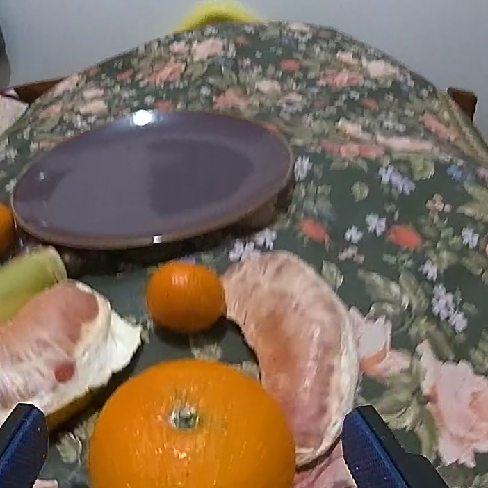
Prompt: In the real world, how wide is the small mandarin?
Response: About 1.3 in across.

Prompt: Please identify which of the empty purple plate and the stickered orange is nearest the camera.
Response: I'd say the stickered orange.

